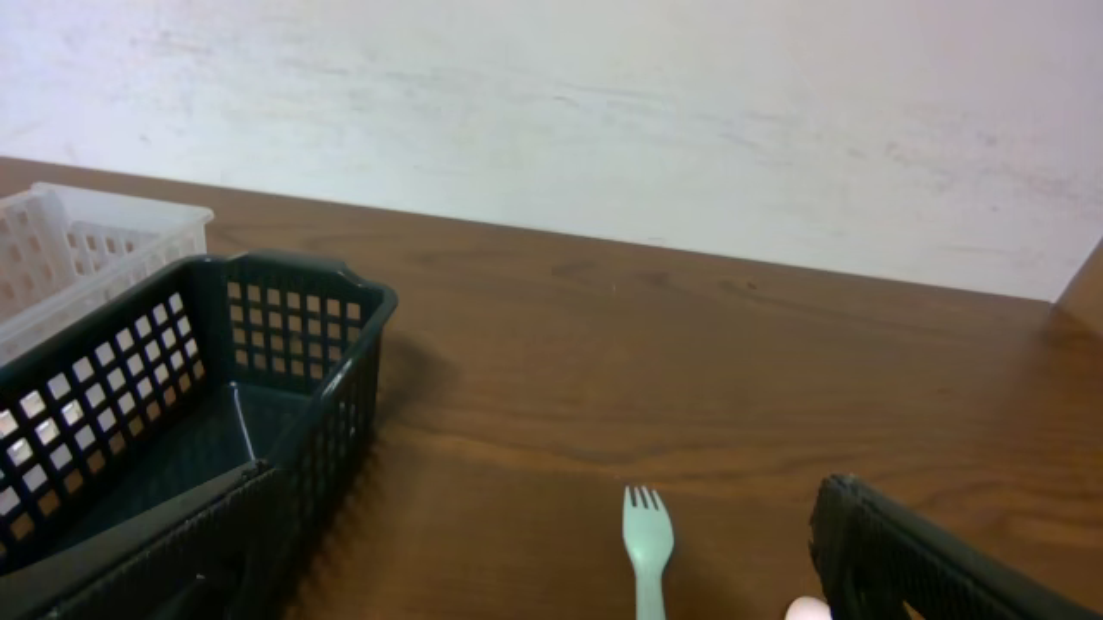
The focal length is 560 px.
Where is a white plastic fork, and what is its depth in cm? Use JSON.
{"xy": [648, 533], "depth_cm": 28.6}
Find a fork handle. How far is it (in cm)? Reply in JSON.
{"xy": [648, 582], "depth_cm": 26.3}
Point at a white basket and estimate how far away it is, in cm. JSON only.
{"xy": [87, 240], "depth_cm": 36.9}
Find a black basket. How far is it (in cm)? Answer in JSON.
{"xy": [209, 379], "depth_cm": 33.8}
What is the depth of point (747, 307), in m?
0.522
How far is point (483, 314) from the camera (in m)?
0.457
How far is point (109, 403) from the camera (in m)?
0.271
